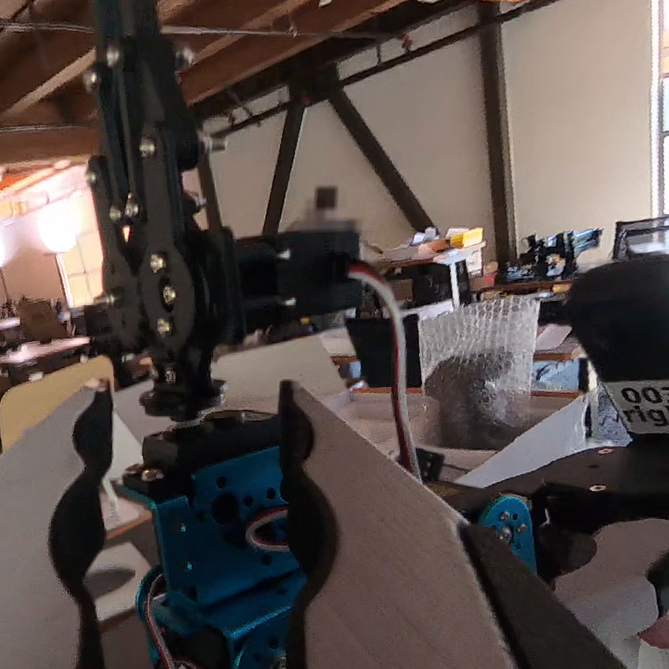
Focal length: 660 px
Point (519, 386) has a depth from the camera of 0.757 m.
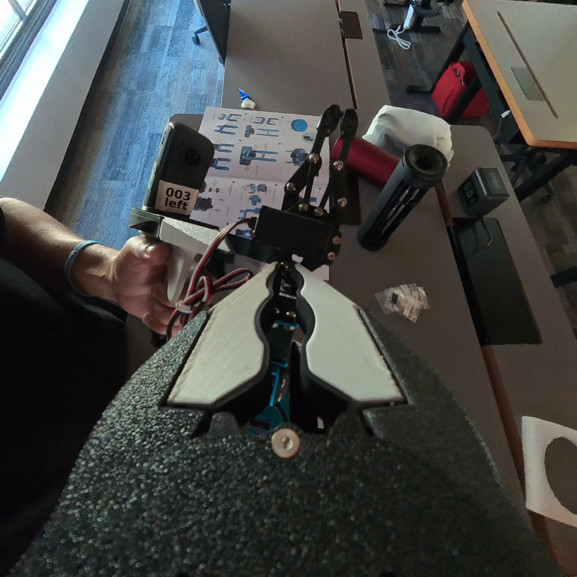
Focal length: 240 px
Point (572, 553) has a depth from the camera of 0.316 m.
